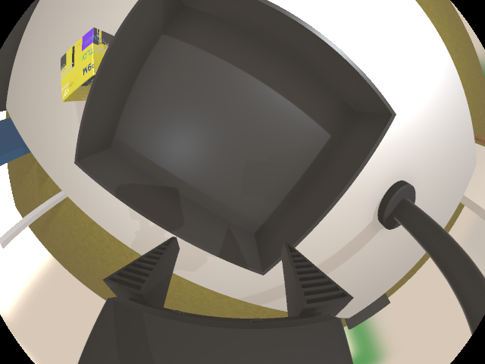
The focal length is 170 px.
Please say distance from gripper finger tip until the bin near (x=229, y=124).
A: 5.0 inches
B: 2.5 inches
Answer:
A
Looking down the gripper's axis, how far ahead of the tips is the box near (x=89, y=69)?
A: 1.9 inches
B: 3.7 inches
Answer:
A
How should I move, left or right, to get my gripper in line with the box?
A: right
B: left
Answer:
B
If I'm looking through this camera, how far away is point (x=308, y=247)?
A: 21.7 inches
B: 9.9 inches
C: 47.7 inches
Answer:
B
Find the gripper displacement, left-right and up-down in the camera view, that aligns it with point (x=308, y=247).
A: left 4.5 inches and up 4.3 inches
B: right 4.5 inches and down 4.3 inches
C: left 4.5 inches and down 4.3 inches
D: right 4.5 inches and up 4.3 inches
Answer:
B
